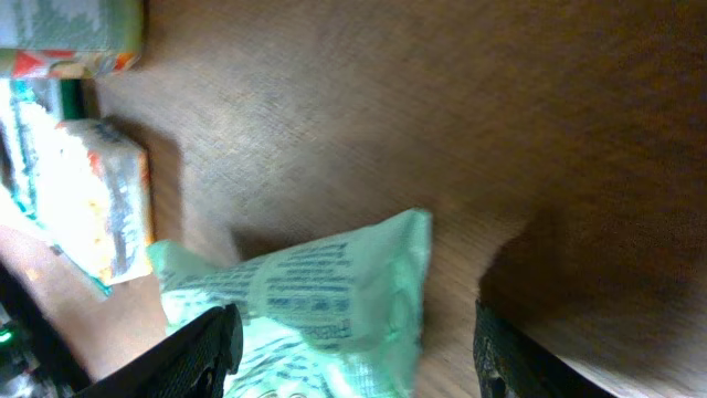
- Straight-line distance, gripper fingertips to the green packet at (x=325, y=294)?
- roughly 14 mm
